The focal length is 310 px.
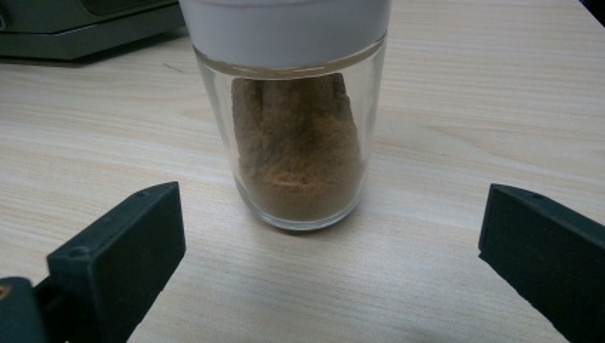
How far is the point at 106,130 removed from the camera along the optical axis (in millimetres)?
188

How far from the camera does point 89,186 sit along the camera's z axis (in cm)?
15.5

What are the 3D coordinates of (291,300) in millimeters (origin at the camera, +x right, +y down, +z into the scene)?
(-4, 46, 111)

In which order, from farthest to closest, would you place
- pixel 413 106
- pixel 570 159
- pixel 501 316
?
pixel 413 106, pixel 570 159, pixel 501 316

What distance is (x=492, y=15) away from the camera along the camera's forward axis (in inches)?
11.33

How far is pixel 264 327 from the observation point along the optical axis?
0.10 m

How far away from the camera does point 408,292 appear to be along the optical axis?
111 mm

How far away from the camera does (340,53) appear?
77mm

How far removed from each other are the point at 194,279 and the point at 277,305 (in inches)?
1.33

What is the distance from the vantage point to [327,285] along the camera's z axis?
0.11 meters

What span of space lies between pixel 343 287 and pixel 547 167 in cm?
11.9

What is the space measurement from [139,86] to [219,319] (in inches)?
7.32

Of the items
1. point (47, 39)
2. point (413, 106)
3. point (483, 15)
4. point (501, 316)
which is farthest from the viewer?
point (483, 15)

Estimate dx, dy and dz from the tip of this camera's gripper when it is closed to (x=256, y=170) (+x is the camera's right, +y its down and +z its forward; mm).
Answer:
(-24, -7, -7)

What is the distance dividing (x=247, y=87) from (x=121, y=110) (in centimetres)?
16.0

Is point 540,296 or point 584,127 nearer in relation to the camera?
point 540,296

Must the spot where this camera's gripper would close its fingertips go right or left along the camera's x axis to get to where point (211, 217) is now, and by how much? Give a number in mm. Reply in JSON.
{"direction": "left", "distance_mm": 49}

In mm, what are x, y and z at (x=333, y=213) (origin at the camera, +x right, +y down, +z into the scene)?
(12, 16, 119)

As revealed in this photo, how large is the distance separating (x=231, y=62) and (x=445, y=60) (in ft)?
0.67

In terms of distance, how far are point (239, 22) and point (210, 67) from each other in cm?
1.8

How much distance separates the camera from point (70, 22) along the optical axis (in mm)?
226

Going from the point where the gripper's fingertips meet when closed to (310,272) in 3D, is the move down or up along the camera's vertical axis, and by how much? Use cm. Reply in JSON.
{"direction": "down", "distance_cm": 3.2}

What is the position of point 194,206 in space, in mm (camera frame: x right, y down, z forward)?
(-50, 16, 143)

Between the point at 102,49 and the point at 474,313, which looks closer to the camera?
the point at 474,313

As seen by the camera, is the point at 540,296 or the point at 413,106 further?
the point at 413,106

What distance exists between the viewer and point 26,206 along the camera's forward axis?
0.15 meters

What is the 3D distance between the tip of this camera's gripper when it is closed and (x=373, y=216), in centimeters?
3.4
